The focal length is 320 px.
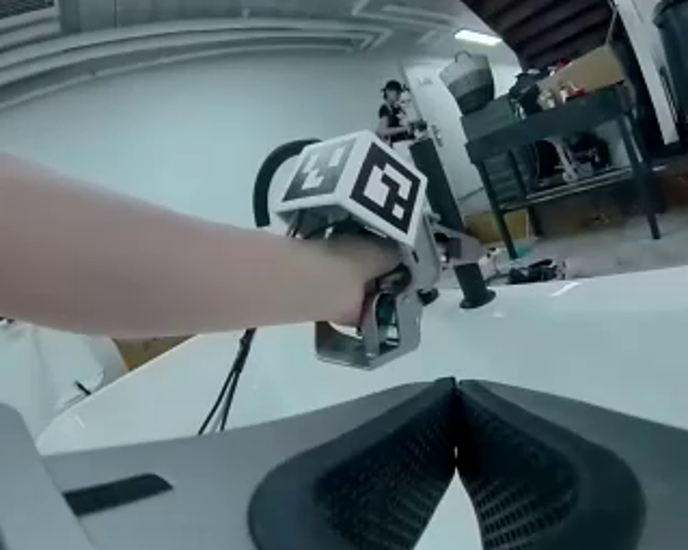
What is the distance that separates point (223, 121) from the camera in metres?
3.753

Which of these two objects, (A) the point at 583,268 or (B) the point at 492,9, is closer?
(A) the point at 583,268

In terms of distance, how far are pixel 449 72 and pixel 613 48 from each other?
1.794 m

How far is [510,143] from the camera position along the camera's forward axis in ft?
7.475

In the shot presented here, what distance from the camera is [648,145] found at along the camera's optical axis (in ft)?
6.469

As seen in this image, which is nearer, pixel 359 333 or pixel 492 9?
pixel 359 333

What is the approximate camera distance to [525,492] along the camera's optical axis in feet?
0.233

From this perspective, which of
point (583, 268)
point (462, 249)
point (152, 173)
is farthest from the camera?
point (152, 173)

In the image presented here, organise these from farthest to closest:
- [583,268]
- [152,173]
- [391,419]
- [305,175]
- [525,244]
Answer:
1. [152,173]
2. [525,244]
3. [583,268]
4. [305,175]
5. [391,419]

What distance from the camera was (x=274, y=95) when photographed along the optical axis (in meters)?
3.965

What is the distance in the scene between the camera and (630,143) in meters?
1.537

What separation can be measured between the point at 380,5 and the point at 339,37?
0.780 metres

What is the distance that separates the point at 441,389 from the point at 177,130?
14.180 ft

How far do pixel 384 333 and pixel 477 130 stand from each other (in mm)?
3521

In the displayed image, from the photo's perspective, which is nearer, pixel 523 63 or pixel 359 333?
pixel 359 333

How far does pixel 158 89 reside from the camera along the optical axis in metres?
3.456

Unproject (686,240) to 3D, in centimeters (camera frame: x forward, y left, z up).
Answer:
(133.5, -214.7, 10.4)

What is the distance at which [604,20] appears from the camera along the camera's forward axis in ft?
8.147

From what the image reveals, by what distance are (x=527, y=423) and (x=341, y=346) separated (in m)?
0.221

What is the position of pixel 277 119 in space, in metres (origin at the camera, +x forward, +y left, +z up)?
(3.993, 0.941, 1.924)

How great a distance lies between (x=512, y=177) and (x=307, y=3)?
143.64 inches

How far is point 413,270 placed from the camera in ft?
0.874

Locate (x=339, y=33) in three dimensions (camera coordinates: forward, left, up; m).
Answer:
(3.903, 0.266, 3.332)
